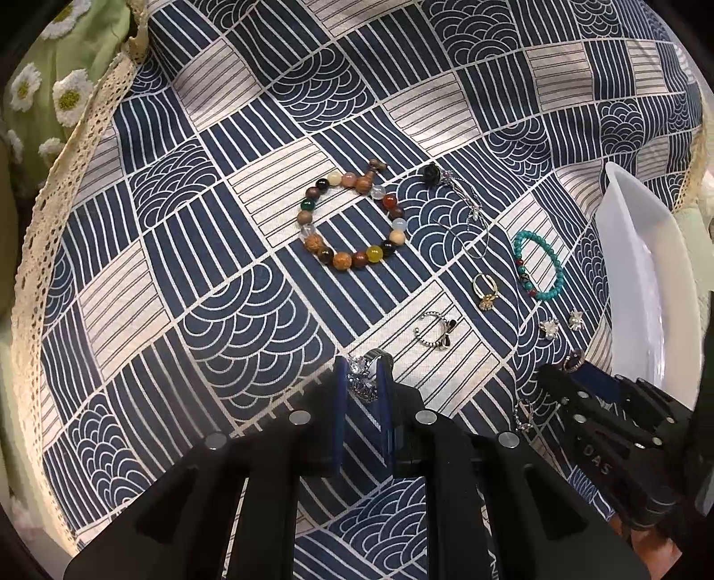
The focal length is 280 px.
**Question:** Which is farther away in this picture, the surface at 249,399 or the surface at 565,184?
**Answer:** It's the surface at 565,184.

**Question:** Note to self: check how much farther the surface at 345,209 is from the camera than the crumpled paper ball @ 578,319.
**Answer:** I don't see any crumpled paper ball in this image.

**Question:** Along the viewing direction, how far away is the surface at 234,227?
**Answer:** Around 0.162 m.

